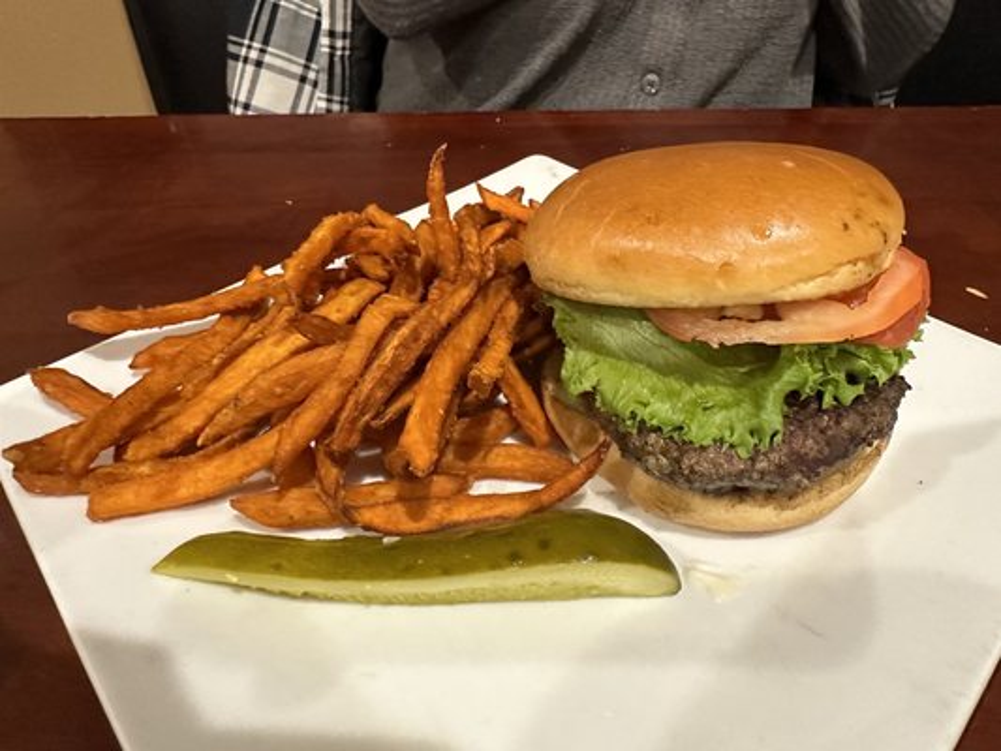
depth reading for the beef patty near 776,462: 38 centimetres
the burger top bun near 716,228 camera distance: 37 centimetres
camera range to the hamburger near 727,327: 38 centimetres
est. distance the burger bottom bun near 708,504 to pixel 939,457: 8 centimetres
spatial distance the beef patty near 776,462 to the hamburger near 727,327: 4 centimetres
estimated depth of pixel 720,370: 39 centimetres
